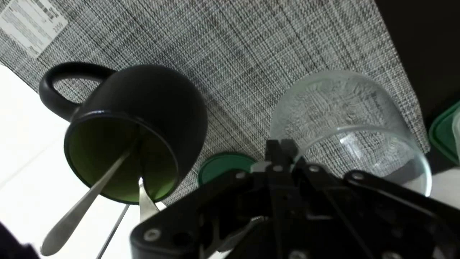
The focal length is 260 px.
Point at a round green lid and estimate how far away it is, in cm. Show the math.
Pixel: (221, 166)
Edge pixels: (198, 172), (251, 157)
Apparent size = sqrt((251 - 198)**2 + (172 - 157)**2) = 55 px
Real size ~ 7.1 cm
Depth = focal length * real size / apparent size = 260 * 7.1 / 55 = 33.6 cm
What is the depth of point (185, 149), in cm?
20.0
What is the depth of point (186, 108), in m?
0.21
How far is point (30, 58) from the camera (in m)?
0.27
